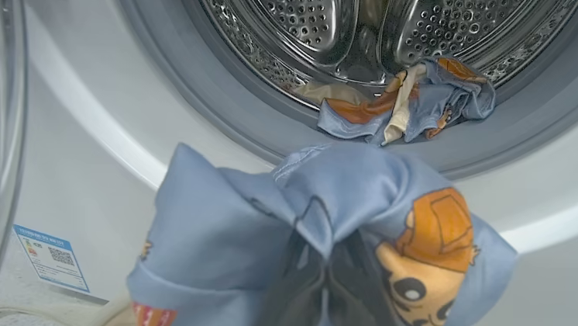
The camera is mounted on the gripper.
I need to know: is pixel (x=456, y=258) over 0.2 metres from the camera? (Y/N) N.
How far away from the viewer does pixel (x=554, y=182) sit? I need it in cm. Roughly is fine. 26 centimetres.
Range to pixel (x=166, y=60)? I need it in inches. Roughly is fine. 11 inches.
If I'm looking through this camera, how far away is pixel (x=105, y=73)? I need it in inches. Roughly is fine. 12 inches.
